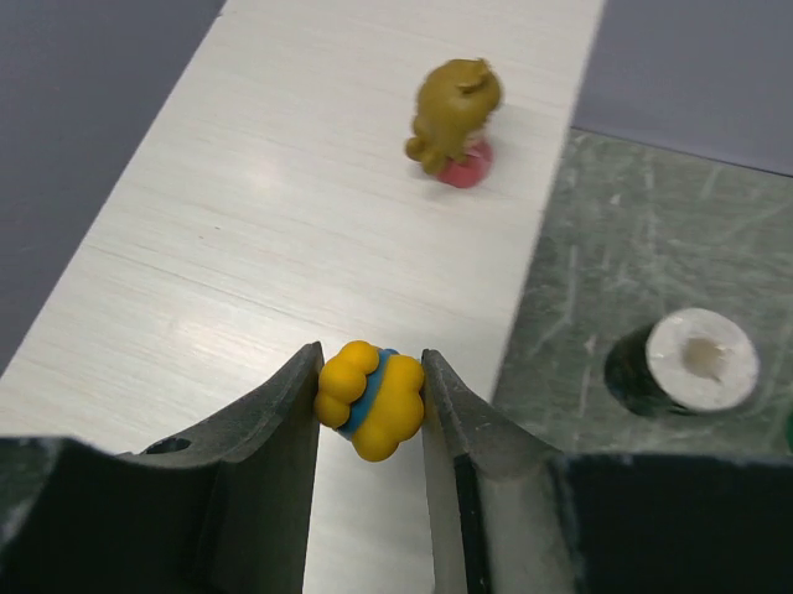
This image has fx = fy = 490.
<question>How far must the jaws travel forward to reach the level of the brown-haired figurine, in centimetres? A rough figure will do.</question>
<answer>10cm</answer>
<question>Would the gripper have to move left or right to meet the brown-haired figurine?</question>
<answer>Right</answer>
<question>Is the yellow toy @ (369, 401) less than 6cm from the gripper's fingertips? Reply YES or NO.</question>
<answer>YES</answer>
